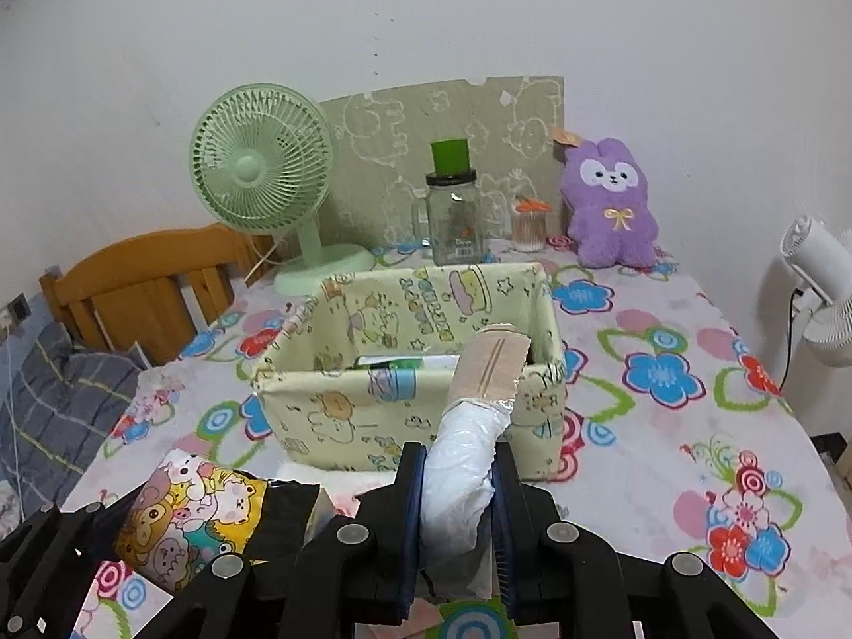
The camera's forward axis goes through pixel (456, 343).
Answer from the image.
Roughly where is the white soft roll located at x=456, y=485 relative to the camera, in centimetres? Use x right, y down, z forward for the axes and give x, y, z. -> (0.0, 3.2, 9.4)
Please provide the camera-relative position of the purple plush rabbit as an (x, y, z) triple in centimetres, using the convention x right, y down, z forward. -> (22.1, -17.5, 51.6)
